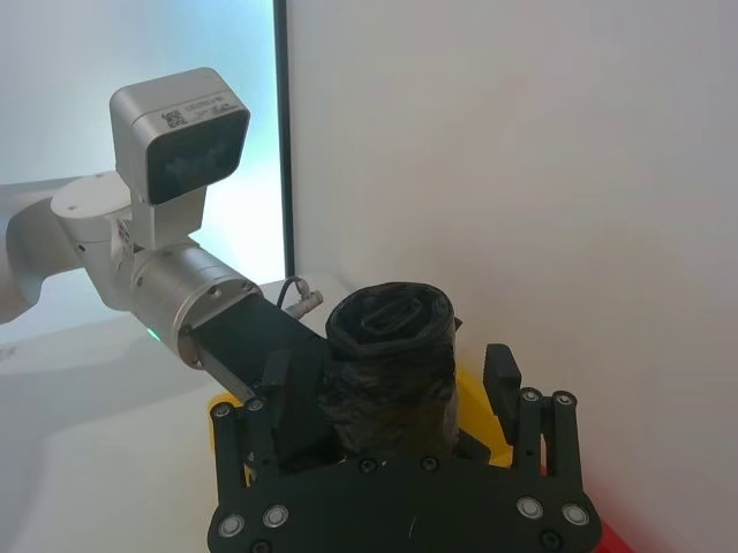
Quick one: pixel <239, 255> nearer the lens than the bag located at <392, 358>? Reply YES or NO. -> NO
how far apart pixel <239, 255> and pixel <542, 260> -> Just about 24.1 inches.
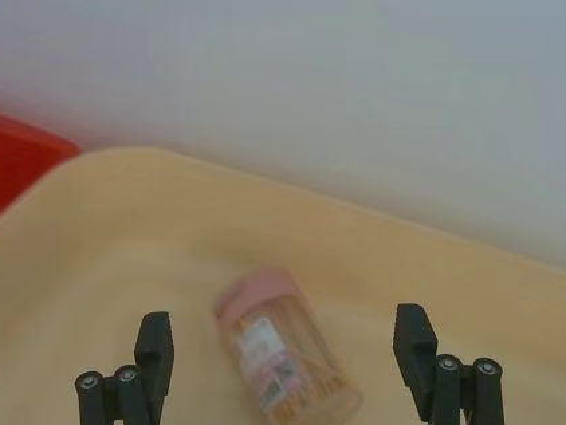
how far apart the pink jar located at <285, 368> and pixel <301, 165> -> Just about 4.7 inches.
